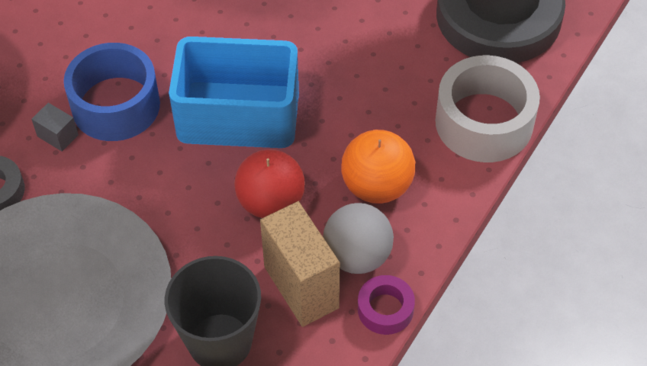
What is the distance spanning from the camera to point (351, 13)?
53.09 inches

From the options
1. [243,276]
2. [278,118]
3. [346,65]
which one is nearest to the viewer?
[243,276]

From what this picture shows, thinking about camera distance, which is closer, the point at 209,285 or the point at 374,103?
the point at 209,285

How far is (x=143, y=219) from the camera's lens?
1197 millimetres

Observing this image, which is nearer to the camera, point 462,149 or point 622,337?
point 462,149

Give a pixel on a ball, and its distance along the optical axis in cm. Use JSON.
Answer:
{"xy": [359, 237], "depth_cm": 111.1}

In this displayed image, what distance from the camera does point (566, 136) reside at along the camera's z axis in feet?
7.688

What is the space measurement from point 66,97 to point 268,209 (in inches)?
10.94

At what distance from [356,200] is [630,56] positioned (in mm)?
1407

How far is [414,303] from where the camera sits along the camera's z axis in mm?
1122

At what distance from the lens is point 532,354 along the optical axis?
2.082m

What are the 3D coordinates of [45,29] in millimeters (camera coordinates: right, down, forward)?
(-307, -170, 1337)

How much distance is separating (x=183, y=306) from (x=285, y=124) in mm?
228

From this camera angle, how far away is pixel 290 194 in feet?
3.796

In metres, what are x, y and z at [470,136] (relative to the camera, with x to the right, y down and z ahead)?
(0.146, -0.047, 1.204)

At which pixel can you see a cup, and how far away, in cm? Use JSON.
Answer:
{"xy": [214, 309], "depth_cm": 112.6}

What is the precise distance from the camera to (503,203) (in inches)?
88.83

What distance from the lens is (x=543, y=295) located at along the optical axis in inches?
84.54

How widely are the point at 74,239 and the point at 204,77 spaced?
0.228m
